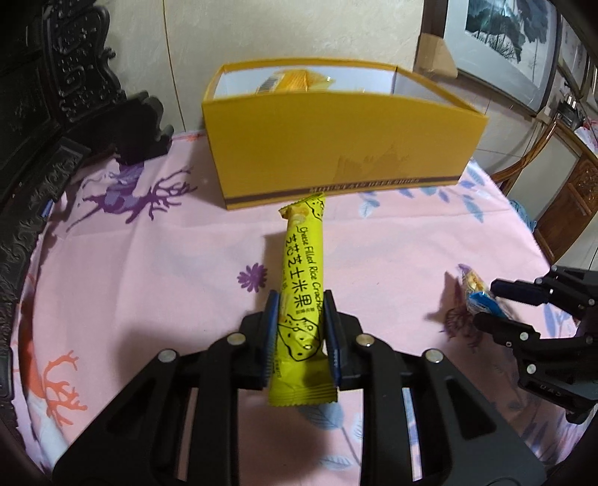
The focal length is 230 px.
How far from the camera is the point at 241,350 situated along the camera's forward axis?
0.245 ft

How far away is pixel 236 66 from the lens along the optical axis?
0.285 m

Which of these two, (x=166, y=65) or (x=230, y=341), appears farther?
(x=166, y=65)

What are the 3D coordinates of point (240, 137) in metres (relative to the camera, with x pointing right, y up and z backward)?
(-0.048, 0.083, -0.173)

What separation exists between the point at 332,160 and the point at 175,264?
0.179 meters

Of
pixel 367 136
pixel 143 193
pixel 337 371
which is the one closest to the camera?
pixel 337 371

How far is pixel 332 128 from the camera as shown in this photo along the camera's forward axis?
182mm

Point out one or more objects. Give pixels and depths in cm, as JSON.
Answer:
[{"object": "tall yellow cardboard box", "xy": [336, 150], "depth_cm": 20.1}, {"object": "yellow wrapped snack", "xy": [291, 80], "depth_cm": 20.3}]

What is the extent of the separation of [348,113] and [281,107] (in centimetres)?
5.8

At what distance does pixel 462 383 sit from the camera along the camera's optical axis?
1.89 inches

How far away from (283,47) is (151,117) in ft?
0.812

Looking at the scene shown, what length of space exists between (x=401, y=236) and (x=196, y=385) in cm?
21.6

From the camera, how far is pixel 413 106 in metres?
0.172

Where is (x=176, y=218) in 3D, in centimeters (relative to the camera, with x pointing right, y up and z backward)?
(-13.5, 2.1, -22.7)

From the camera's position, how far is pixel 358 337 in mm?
80

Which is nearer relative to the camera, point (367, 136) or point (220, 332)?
point (220, 332)

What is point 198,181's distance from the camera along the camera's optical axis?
10.65 inches

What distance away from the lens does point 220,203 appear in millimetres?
243
